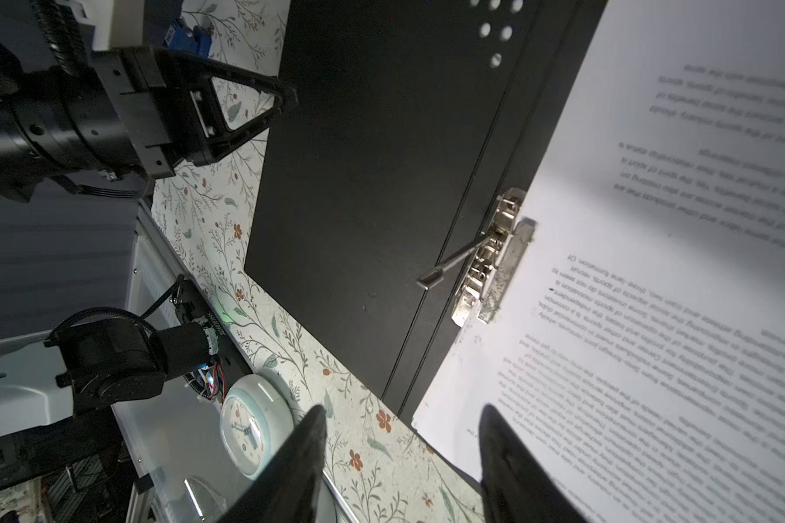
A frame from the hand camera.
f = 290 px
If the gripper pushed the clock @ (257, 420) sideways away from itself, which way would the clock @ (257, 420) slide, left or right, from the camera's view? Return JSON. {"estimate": "left"}
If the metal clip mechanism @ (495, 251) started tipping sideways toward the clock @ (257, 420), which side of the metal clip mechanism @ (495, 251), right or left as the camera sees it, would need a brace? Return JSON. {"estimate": "left"}
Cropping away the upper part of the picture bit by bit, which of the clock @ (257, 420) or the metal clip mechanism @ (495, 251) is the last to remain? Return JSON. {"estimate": "the clock"}
